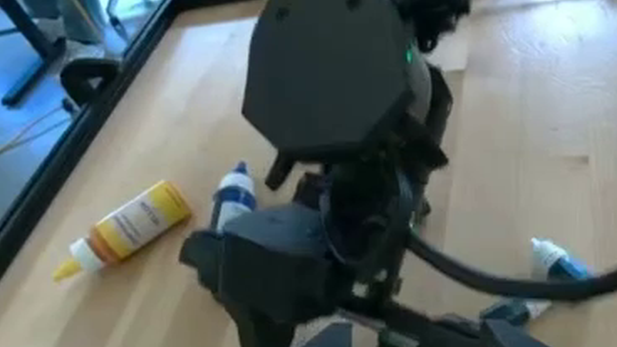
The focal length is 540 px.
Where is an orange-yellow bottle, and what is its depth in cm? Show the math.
Location: (156, 210)
Edges: (53, 278), (180, 195)
Apparent span = √((180 - 53)² + (278 - 195)²) = 152 px
Physical span ≈ 11.9 cm
Depth = focal length · physical span / apparent span = 540 · 11.9 / 152 = 42.3 cm
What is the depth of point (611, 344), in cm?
30.1
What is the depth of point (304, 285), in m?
0.220
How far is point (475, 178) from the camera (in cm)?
40.2
